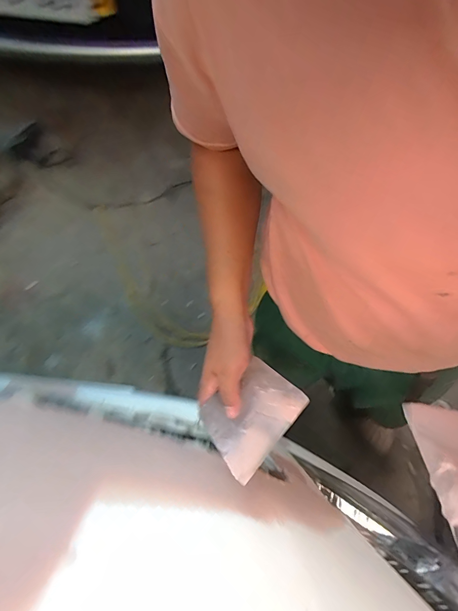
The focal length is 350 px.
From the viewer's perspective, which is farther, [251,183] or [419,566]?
[419,566]

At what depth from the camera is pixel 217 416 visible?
16.86 inches

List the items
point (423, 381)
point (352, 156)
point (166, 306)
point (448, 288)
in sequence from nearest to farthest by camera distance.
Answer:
point (352, 156) < point (448, 288) < point (423, 381) < point (166, 306)

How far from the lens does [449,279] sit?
290 mm

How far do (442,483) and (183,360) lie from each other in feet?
4.150

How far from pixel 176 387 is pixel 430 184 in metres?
1.274

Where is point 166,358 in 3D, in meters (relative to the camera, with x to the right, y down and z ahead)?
(-0.253, 0.218, 1.425)

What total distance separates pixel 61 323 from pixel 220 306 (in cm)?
128.7

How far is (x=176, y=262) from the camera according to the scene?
1617 mm

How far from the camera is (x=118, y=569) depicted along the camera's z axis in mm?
439

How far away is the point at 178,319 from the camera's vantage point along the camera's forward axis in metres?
1.501

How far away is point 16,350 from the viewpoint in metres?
1.387

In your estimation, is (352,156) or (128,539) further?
(128,539)

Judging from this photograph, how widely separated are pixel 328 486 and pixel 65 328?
4.075ft

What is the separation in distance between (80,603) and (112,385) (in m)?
0.452

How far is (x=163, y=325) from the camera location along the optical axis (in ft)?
4.857

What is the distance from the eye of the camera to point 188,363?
55.87 inches

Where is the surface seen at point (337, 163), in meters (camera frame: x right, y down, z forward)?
(0.075, -0.099, 0.243)

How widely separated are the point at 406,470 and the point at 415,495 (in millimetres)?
85

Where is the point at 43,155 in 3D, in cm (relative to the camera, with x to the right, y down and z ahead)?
(-98.9, -80.3, 186.4)

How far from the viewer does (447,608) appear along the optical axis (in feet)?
1.469

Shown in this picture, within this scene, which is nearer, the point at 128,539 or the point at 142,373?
the point at 128,539

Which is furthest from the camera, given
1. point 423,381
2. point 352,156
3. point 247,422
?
point 423,381
